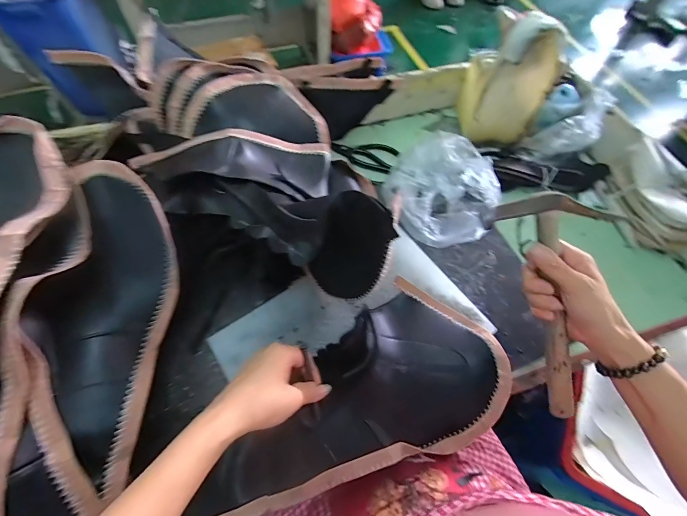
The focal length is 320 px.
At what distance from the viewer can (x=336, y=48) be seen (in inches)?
62.54

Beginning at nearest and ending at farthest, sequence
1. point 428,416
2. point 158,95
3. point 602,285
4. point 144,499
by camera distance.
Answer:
point 144,499
point 602,285
point 428,416
point 158,95

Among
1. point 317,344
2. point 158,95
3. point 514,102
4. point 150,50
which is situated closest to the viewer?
point 317,344

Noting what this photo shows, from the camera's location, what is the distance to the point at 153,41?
0.503m

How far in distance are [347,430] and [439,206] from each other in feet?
1.161

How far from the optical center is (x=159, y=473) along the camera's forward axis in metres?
0.227

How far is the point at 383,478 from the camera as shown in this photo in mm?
394

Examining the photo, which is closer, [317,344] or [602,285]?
[602,285]

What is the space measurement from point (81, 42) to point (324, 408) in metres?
1.521

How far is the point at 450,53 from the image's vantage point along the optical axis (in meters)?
2.334

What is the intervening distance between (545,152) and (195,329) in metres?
0.637

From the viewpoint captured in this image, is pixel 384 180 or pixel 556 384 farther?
pixel 384 180

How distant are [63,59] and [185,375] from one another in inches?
19.89

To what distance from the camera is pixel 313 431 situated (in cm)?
33.5

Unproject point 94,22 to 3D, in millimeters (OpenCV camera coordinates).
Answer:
(-929, -879, 1205)

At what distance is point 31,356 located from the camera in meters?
0.284

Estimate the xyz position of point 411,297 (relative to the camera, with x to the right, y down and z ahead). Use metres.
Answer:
(0.088, 0.051, 0.417)

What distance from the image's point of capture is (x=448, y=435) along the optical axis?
1.148ft

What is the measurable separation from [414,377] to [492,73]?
0.472 metres

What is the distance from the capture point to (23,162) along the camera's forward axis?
347mm

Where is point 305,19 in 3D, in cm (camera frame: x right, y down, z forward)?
(-18.7, -118.5, 160.4)

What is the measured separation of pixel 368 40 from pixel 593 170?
4.904 feet

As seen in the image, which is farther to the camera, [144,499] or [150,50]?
[150,50]
